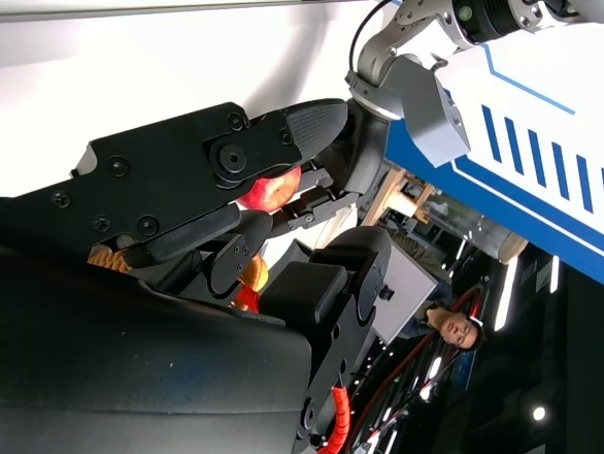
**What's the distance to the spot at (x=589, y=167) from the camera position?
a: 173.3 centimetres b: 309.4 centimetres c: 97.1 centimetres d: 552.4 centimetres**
c: 97.1 centimetres

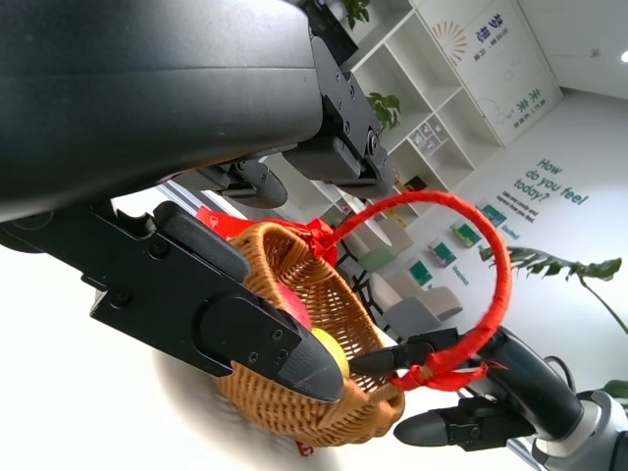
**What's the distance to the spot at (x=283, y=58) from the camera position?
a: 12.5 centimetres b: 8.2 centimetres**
b: 8.2 centimetres

